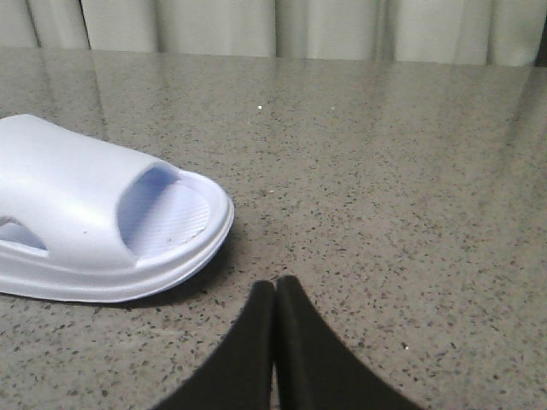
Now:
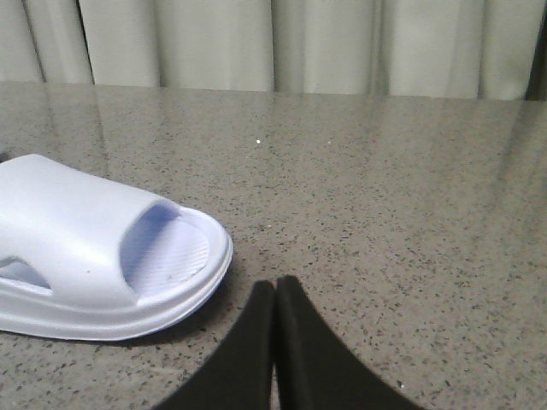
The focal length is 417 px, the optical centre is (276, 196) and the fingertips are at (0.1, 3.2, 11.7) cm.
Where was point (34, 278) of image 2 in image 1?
[30, 239]
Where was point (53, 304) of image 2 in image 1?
[50, 265]
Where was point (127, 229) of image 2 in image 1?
[125, 191]
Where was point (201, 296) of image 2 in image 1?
[201, 259]
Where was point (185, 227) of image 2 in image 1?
[184, 191]
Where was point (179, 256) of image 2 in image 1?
[178, 219]
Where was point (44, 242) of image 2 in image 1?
[39, 202]
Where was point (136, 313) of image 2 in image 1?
[135, 274]
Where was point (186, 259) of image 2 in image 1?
[186, 222]
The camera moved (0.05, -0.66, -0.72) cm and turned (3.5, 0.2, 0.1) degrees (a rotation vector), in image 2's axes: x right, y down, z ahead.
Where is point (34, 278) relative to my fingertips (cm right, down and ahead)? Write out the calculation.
Match in image 1: (30, 239)
Lens distortion: small, but the point shifts too little to triangulate reliably
Depth: about 19.5 cm
Right of the camera = (x - centre x) * depth / focal length = (34 - 276) * 19.5 / 417 = -11.3 cm
Down from the camera = (y - centre y) * depth / focal length = (278 - 196) * 19.5 / 417 = 3.8 cm
From the fingertips = (right, down, depth) - fingertips = (-11.3, 3.8, 19.5) - (0.1, 3.2, 11.7) = (-11.4, 0.6, 7.8) cm
Between the fingers? no
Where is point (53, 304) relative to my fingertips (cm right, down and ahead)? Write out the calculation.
Match in image 1: (50, 265)
Lens distortion: small, but the point shifts too little to triangulate reliably
Depth: about 18.7 cm
Right of the camera = (x - centre x) * depth / focal length = (53 - 276) * 18.7 / 417 = -10.0 cm
Down from the camera = (y - centre y) * depth / focal length = (304 - 196) * 18.7 / 417 = 4.8 cm
From the fingertips = (right, down, depth) - fingertips = (-10.0, 4.8, 18.7) - (0.1, 3.2, 11.7) = (-10.1, 1.6, 7.0) cm
Between the fingers? no
